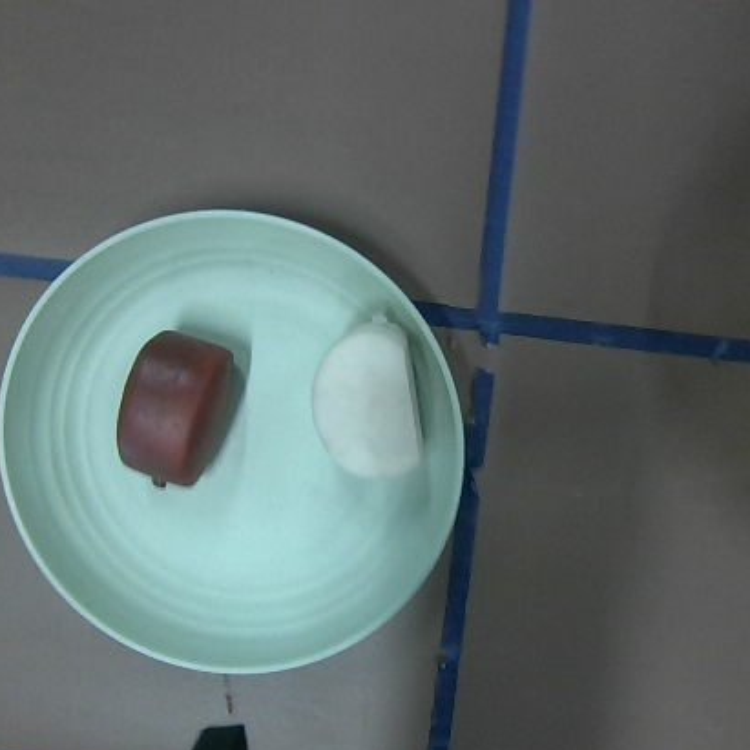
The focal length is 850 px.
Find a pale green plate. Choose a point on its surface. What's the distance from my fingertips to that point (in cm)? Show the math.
Where the fingertips would meet: pixel (501, 744), depth ≈ 16.0 cm
Pale green plate: pixel (261, 566), depth ≈ 39.5 cm
Forward = object depth - fingertip depth = 39.5 - 16.0 = 23.5 cm
Right of the fingertips ≈ -9.4 cm
Down from the fingertips ≈ 0.1 cm
Straight-line distance = sqrt(forward^2 + right^2 + down^2) = sqrt(23.5^2 + (-9.4)^2 + 0.1^2) = 25.3 cm
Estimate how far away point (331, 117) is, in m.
0.37
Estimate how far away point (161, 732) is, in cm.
41.5
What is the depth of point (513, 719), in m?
0.41
